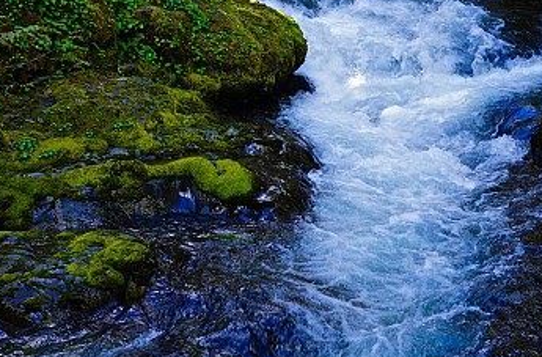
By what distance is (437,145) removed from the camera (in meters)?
11.5

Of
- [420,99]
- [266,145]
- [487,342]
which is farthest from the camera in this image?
[420,99]

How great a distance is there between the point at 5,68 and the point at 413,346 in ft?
20.7

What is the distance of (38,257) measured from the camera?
7.10 meters

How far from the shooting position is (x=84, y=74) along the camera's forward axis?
1036 centimetres

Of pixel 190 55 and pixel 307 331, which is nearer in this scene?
pixel 307 331

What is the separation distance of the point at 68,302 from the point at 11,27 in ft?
16.2

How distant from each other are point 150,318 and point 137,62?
16.7ft

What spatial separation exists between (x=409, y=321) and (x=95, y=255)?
9.86 feet

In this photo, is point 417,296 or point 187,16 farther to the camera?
point 187,16

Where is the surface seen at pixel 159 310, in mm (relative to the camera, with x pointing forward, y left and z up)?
(6906, 994, -1181)

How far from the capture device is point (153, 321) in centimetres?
675

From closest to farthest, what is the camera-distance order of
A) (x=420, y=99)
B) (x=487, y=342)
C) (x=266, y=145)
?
(x=487, y=342) < (x=266, y=145) < (x=420, y=99)

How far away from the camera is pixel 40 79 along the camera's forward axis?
10.1 m

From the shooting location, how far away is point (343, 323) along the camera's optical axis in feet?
23.4

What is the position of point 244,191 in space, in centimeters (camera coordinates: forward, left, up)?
(890, 30, -14)

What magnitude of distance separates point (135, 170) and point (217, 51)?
3.34m

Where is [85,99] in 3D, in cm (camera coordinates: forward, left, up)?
(980, 235, 100)

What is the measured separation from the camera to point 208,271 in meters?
7.52

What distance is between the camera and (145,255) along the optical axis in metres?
7.33

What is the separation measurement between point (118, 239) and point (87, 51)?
414cm

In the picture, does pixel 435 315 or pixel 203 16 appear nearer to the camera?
pixel 435 315

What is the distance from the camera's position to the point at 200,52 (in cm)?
1124
